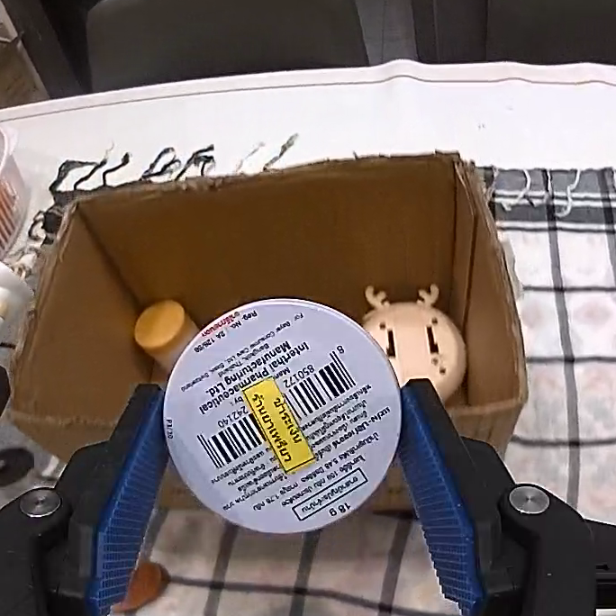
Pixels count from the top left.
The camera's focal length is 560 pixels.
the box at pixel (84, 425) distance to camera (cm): 22.1
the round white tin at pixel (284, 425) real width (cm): 4.7
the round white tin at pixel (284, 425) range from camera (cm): 10.5
